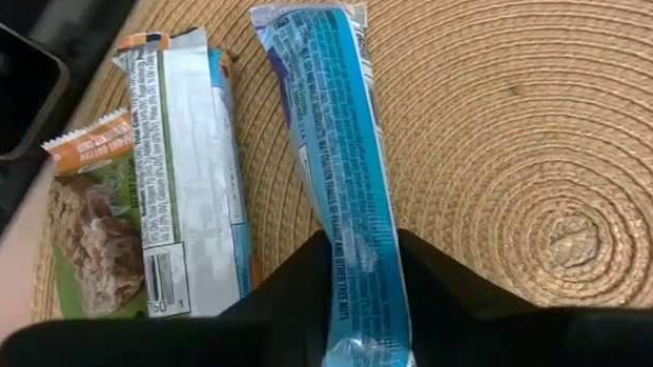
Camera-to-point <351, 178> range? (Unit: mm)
approximately 91 mm
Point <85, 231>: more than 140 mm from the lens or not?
no
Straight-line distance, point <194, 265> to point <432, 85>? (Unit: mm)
approximately 101 mm
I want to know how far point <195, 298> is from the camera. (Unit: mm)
approximately 98 mm
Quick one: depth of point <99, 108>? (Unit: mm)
approximately 137 mm
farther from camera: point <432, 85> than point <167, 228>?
yes
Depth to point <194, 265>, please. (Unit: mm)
approximately 100 mm
